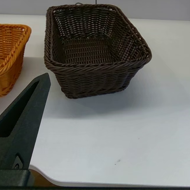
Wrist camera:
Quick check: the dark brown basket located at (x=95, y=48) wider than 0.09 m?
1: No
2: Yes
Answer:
2
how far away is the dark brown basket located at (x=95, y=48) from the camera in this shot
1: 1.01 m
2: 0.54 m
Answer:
2
